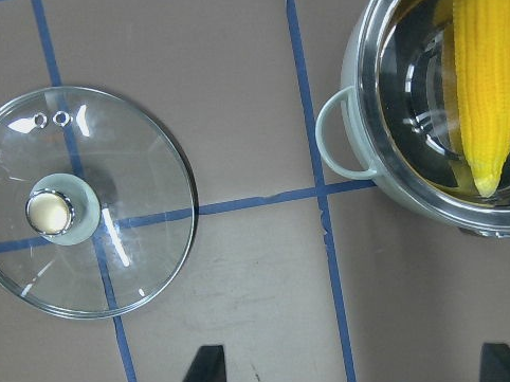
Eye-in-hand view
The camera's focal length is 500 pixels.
Does the corn seen at 484,14 sit on the left-hand side of the gripper in this picture? Return a boolean.
Answer: false
What is the forward (approach-axis) distance from the jaw tips to the corn seen at 484,14?
Answer: 27.6 cm
Say whether I should move up or down, in my camera's view, to point at the corn seen at 484,14.
Answer: up
